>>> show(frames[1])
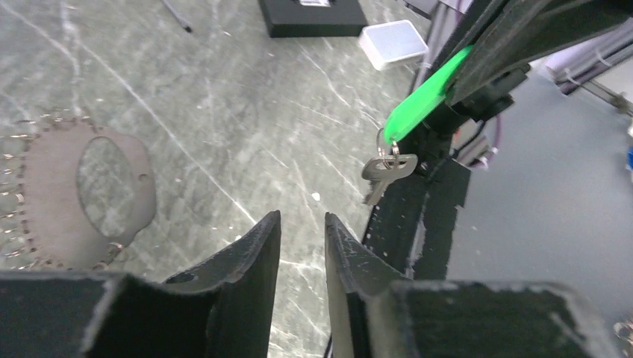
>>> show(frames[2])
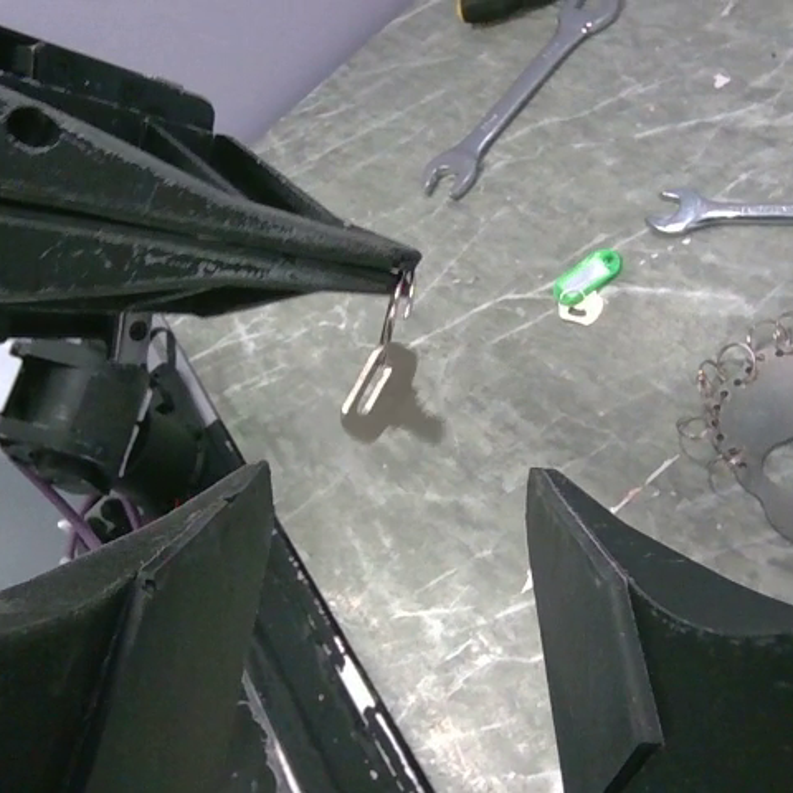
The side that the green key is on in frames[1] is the right.
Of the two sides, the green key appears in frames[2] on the right.
